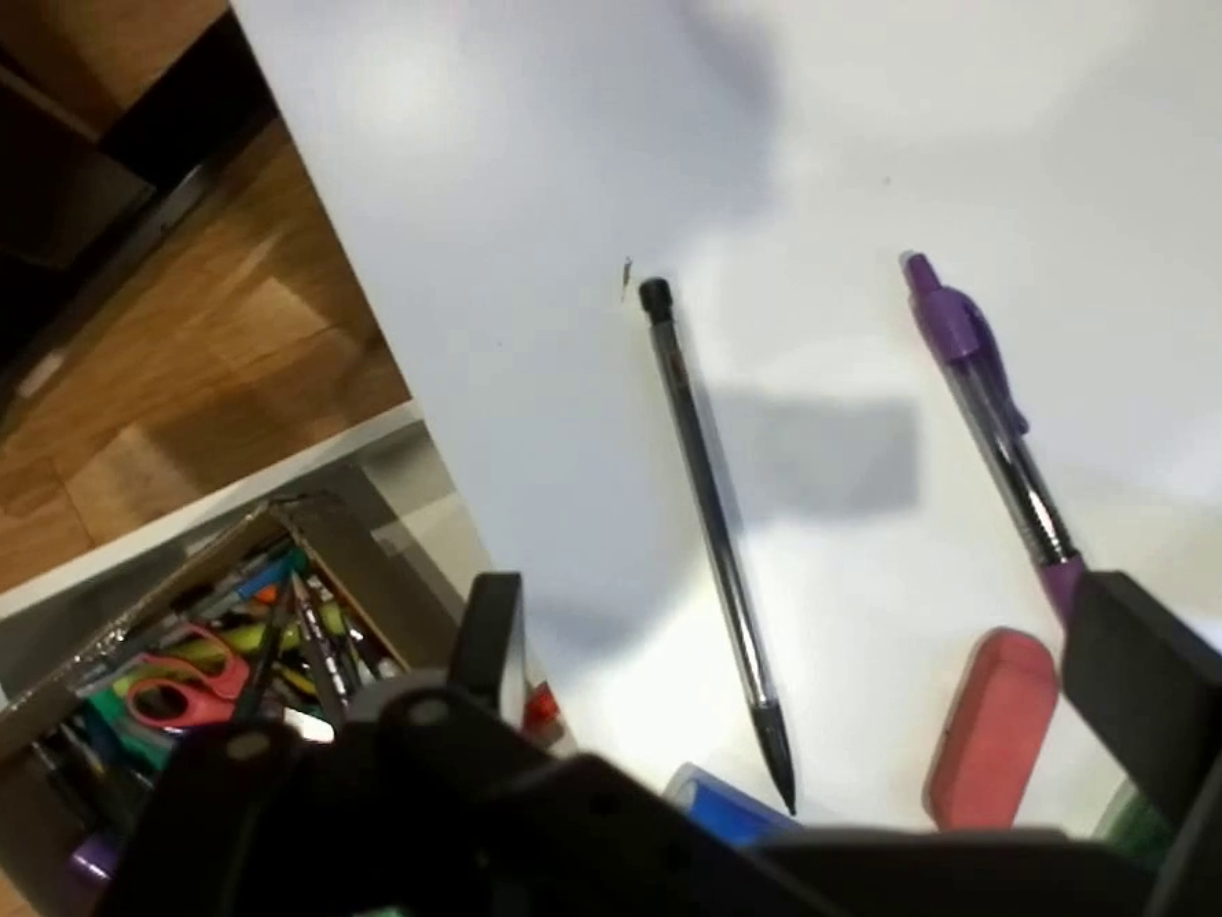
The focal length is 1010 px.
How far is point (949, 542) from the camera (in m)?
0.274
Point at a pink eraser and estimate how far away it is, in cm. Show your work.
Pixel: (994, 730)
Edge pixels: (949, 718), (1038, 751)
Apparent size = sqrt((1038 - 949)**2 + (751 - 718)**2) = 95 px
True size ~ 2.5 cm
Depth = focal length * true size / apparent size = 1010 * 2.5 / 95 = 26.6 cm
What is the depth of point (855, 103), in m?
0.263
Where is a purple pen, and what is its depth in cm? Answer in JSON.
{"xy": [951, 321], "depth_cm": 25.9}
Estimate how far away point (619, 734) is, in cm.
27.4
